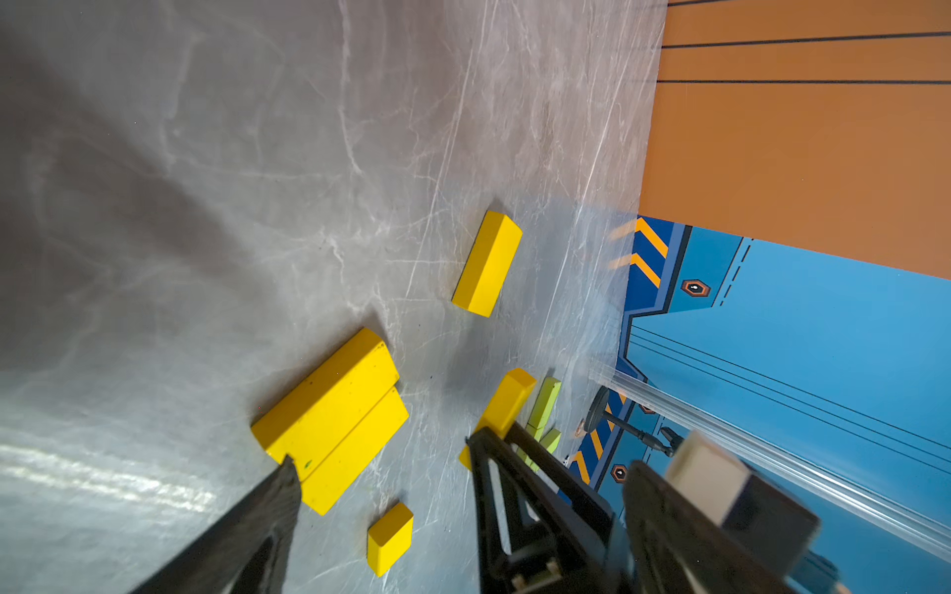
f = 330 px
Looking down the gripper's axis, how far ahead of the tips is the yellow block at (500, 233)? (in inches) 5.3 in from the fingertips.
What's the image-vertical offset of the yellow block at (500, 233) from the gripper's line in the wrist camera? (in inches) 1.0 in up in the wrist view.
Could you work out how far sideways the hand must move to line up with the yellow block at (500, 233)? (in inches) It comes to 0.9 in right.
